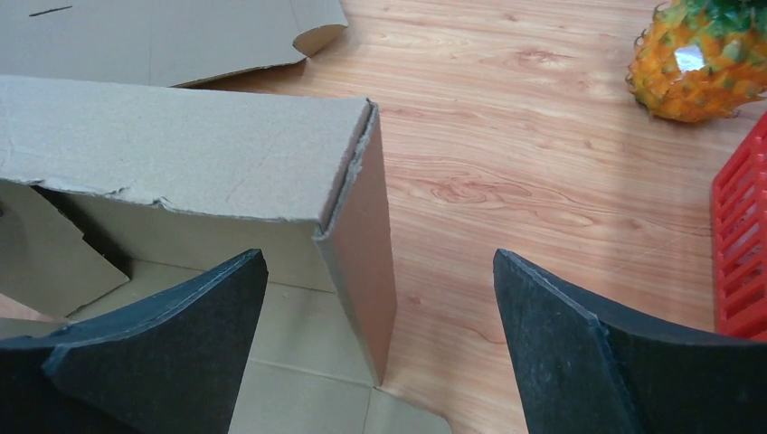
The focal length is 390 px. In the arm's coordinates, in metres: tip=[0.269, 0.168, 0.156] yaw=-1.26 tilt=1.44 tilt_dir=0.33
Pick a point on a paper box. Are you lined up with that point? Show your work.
Paper box: pixel (166, 178)
Spot straight below the gripper: (364, 261)
Error right in the image: about -0.062 m
Error up in the image: about 0.015 m
Image right, in the arm's axes = (cos(yaw), sin(yaw)) = (cos(-1.26), sin(-1.26)) = (0.306, -0.952)
Image up, in the arm's axes = (-sin(yaw), cos(yaw)) = (0.952, 0.306)
Move = error right * image right + error up * image up = -0.062 * (0.306, -0.952) + 0.015 * (0.952, 0.306) = (-0.005, 0.064) m
Target = tip + move = (0.269, 0.168) + (-0.005, 0.064) = (0.264, 0.232) m
Length of the move = sqrt((-0.005)^2 + 0.064^2) = 0.064 m
Lined up (within 0.02 m)? 0.064 >= 0.02, so no
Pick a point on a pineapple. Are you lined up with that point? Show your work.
Pineapple: pixel (695, 76)
Spot straight below the gripper: (364, 261)
Error right in the image: about 0.237 m
Error up in the image: about 0.181 m
Image right, in the arm's axes = (cos(yaw), sin(yaw)) = (cos(-1.26), sin(-1.26)) = (0.306, -0.952)
Image up, in the arm's axes = (-sin(yaw), cos(yaw)) = (0.952, 0.306)
Move = error right * image right + error up * image up = 0.237 * (0.306, -0.952) + 0.181 * (0.952, 0.306) = (0.245, -0.170) m
Target = tip + move = (0.269, 0.168) + (0.245, -0.170) = (0.514, -0.002) m
Length of the move = sqrt(0.245^2 + (-0.170)^2) = 0.298 m
Lined up (within 0.02 m)? 0.298 >= 0.02, so no
